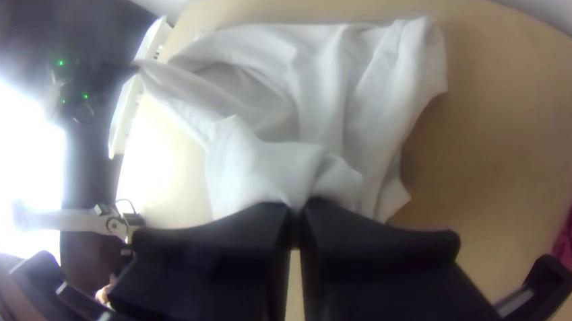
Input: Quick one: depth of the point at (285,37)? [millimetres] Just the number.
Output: 305
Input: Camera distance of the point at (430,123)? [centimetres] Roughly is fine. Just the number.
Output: 22
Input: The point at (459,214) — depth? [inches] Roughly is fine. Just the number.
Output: 8
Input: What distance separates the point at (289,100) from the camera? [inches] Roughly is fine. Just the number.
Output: 12
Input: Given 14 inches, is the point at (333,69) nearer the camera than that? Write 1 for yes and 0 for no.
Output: 1
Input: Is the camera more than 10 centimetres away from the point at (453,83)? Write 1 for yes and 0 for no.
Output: 1
